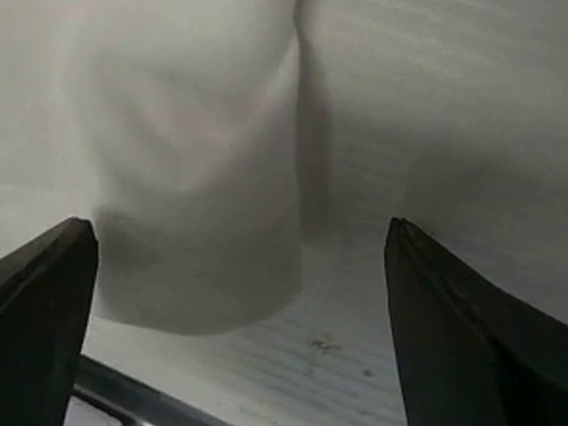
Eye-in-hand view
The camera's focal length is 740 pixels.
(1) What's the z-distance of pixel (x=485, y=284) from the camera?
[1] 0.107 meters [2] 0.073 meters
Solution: [1]
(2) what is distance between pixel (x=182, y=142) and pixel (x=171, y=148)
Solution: 0.003 meters
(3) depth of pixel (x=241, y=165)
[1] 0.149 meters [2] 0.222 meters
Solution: [1]
